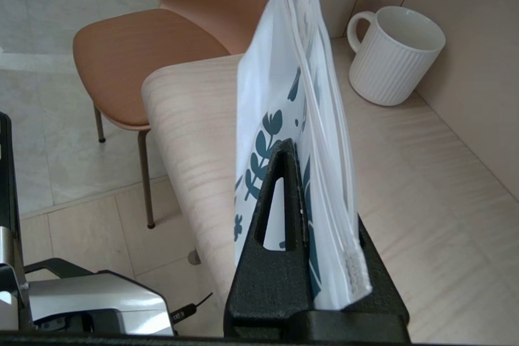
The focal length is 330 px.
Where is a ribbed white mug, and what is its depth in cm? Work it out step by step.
Pixel: (394, 54)
Endpoints: (357, 93), (412, 9)
Size in the image = √((412 - 357)² + (93 - 9)²) = 100 px
Real size ≈ 12.3 cm
Distance from the camera = focal length · real size / size in the image = 330 · 12.3 / 100 = 40.6 cm
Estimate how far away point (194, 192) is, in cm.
33.7
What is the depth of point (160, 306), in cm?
69.2
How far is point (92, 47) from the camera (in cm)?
84.2
